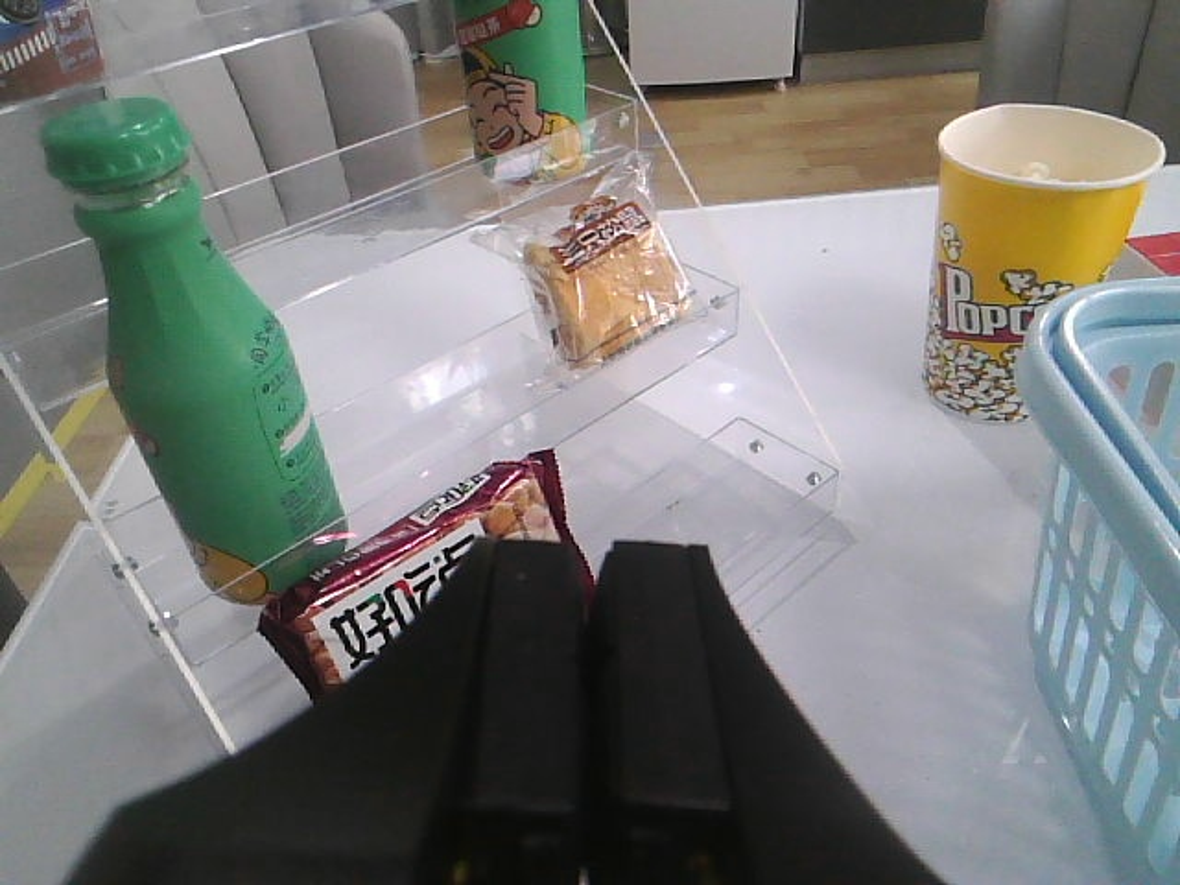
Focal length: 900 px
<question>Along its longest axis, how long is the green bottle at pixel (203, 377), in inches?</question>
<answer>7.7 in</answer>
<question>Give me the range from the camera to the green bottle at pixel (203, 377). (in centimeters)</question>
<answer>32.8 cm</answer>
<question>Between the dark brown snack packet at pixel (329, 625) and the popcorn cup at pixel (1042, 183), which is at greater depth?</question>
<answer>the popcorn cup</answer>
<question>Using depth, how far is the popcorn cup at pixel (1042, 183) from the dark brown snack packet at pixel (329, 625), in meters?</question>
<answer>0.424 m</answer>
